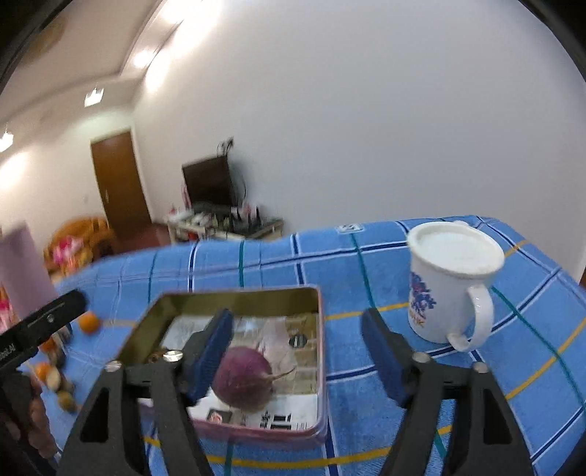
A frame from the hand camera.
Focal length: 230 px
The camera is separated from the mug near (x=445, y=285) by 0.151 metres.
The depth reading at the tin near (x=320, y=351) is 0.154 metres.
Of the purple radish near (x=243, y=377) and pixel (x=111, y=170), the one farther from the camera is pixel (x=111, y=170).
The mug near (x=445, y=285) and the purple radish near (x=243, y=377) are 0.172 metres apart.
